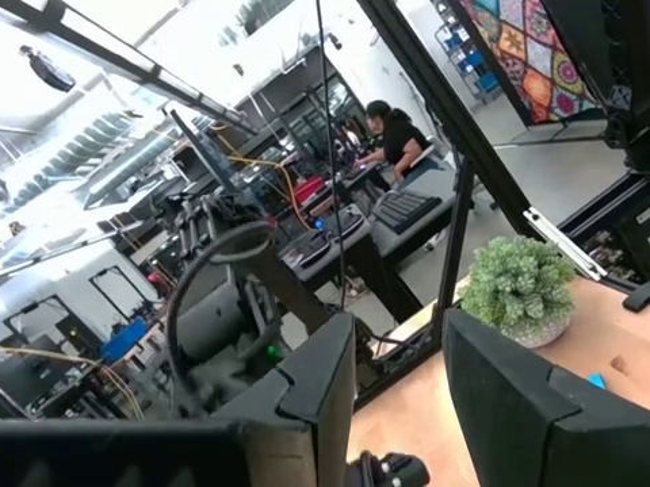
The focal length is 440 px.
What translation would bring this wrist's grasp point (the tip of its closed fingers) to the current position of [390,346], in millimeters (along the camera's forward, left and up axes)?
(682, -103, -168)

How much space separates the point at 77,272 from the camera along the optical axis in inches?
196.03

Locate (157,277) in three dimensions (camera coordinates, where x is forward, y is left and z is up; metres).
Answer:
(5.170, 1.915, -0.399)

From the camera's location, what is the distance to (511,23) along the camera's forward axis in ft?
11.60

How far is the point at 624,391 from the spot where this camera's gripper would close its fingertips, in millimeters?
438

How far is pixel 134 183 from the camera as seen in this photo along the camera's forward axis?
204.39 inches

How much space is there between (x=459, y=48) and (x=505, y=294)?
519.3cm

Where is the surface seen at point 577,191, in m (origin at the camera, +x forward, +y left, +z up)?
(2.726, -1.637, 0.338)

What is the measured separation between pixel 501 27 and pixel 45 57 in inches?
144.23

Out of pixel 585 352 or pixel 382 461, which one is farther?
pixel 585 352

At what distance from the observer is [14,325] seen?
457.3 cm

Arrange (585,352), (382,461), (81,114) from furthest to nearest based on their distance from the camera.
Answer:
1. (81,114)
2. (585,352)
3. (382,461)

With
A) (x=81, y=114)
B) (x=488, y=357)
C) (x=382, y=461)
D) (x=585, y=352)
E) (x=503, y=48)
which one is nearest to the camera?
(x=488, y=357)

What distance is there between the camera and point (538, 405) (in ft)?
0.20

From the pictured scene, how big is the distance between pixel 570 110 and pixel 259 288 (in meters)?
4.04

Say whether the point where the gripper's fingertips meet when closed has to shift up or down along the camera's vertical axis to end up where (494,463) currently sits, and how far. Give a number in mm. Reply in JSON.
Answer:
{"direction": "down", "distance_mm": 19}

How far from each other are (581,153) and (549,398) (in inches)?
147.38

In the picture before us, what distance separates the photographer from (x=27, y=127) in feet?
13.51

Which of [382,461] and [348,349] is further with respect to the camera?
[382,461]

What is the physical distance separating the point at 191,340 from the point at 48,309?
5263mm

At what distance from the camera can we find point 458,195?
0.68 meters

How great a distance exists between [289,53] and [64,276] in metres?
3.42

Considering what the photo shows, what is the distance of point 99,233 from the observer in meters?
5.06

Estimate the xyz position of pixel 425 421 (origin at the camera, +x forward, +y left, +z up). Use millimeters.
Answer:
(588, -139, -244)

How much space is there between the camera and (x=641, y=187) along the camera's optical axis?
672mm

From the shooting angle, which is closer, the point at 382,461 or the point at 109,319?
the point at 382,461

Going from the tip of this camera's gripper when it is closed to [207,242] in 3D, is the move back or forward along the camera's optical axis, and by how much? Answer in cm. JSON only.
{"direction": "forward", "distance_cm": 31.8}
